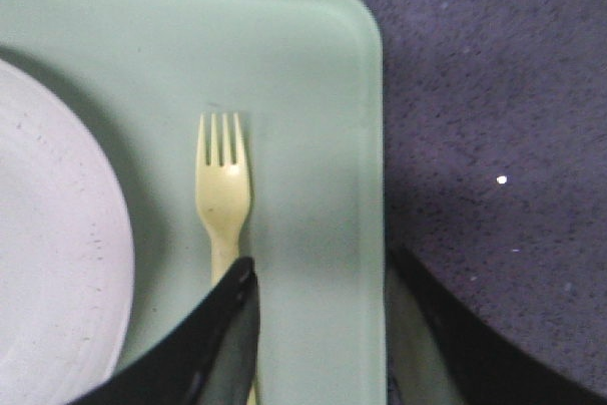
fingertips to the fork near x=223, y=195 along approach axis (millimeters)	116
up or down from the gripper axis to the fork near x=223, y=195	down
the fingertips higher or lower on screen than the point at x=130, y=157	lower
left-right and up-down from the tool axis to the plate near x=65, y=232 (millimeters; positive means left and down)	(117, 40)
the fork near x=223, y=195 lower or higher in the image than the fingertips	higher
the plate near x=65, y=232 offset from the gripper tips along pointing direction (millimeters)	98
